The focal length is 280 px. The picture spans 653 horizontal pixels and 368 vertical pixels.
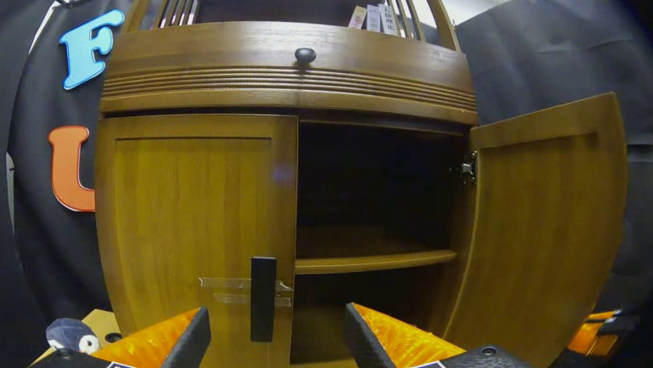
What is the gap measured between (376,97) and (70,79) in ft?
2.913

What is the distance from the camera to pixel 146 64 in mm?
260

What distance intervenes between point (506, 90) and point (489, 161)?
1.943 feet

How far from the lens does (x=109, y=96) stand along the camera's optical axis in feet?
0.807

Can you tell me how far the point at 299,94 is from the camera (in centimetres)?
31.1

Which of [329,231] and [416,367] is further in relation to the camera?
[329,231]

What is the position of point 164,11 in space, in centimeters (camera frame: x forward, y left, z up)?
(37.7, 31.4, 41.4)

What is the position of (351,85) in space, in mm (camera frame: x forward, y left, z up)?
(328, -35, 143)

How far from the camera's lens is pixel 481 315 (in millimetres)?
317

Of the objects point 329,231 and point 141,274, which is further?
point 329,231

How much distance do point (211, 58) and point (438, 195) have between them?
43.4 cm

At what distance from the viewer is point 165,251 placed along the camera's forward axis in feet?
0.941

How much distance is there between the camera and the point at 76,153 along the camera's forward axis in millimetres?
522

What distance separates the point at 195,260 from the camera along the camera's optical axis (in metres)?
0.300

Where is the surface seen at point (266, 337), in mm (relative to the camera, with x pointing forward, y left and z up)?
(295, 71, -228)

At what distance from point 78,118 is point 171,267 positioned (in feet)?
2.181

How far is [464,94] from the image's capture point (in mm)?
365

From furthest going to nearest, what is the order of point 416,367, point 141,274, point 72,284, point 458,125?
point 72,284
point 458,125
point 141,274
point 416,367

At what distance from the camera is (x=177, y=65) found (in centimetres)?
27.1

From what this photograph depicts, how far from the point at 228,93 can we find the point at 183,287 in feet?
0.944

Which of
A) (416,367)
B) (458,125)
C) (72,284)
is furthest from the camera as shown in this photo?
(72,284)

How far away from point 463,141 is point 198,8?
78.9 cm

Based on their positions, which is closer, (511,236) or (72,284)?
(511,236)
